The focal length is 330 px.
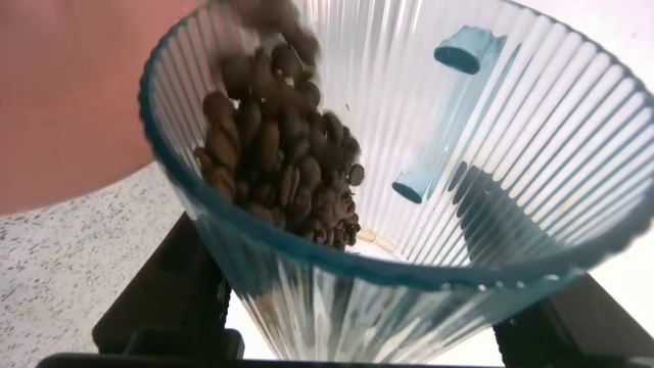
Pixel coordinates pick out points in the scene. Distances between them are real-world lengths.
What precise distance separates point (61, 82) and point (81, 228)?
0.136 m

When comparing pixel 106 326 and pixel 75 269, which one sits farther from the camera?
pixel 75 269

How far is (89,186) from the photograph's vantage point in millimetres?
77

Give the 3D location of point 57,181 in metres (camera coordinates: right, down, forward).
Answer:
(-0.058, -0.001, 0.072)

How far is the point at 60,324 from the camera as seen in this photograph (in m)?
0.224

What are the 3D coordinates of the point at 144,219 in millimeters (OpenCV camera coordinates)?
(-141, 25, 258)

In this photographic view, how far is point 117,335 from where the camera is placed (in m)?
0.063

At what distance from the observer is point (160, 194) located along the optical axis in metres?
0.262

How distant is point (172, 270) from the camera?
76mm

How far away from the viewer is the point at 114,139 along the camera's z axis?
88mm

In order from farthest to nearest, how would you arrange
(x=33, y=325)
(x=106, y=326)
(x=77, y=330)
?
(x=77, y=330) → (x=33, y=325) → (x=106, y=326)

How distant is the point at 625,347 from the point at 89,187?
0.390 ft

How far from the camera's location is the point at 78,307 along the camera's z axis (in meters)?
0.232

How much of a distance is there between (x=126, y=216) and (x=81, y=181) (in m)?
0.179

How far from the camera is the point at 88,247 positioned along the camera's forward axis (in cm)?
21.1

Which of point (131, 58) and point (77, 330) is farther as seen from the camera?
point (77, 330)

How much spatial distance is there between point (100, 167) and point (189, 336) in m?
0.049

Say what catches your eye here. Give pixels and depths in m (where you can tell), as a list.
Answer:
- ribbed blue-teal cup (491, 153)
- bowl (71, 83): 0.093 m
- dark brown pellets (281, 163)
